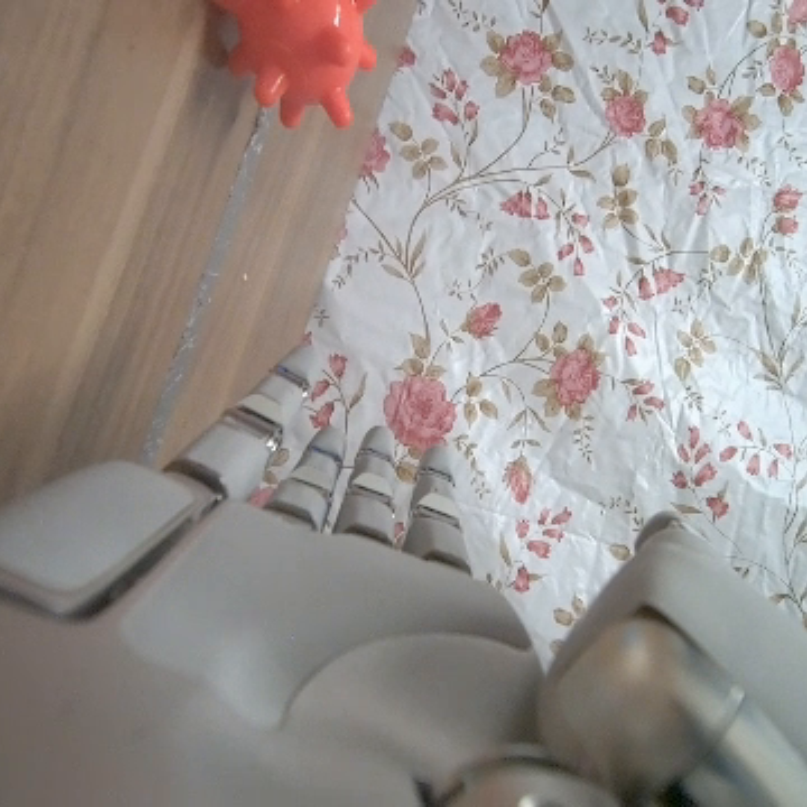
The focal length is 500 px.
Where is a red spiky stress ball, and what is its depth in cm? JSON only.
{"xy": [301, 48], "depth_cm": 18.4}
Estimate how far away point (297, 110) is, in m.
0.212
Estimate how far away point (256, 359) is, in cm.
38.4
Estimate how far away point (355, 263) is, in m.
0.532
